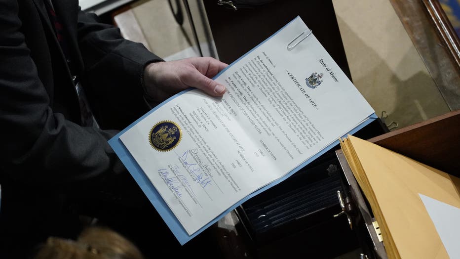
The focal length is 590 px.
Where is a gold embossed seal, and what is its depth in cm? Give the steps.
Location: (165, 136)
Endpoints: (150, 144), (179, 127)
Span in the image = √((179 − 150)² + (144 − 127)²) = 34 px
Physical span ≈ 5.6 cm
Distance = focal length × physical span ÷ span in the image = 590 × 5.6 ÷ 34 = 97.2 cm
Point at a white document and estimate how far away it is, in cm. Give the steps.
Location: (246, 127)
Endpoints: (151, 181), (340, 70)
Span in the image = √((340 − 151)² + (181 − 70)²) = 219 px
Physical span ≈ 35.8 cm
Distance = focal length × physical span ÷ span in the image = 590 × 35.8 ÷ 219 = 96.4 cm
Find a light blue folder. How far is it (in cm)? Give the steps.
Location: (158, 197)
Endpoints: (140, 185), (375, 118)
Span in the image = √((375 − 140)² + (185 − 118)²) = 244 px
Physical span ≈ 39.7 cm
Distance = focal length × physical span ÷ span in the image = 590 × 39.7 ÷ 244 = 96.0 cm
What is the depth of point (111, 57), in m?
1.156
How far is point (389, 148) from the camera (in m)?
0.870
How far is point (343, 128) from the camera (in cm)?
94.8
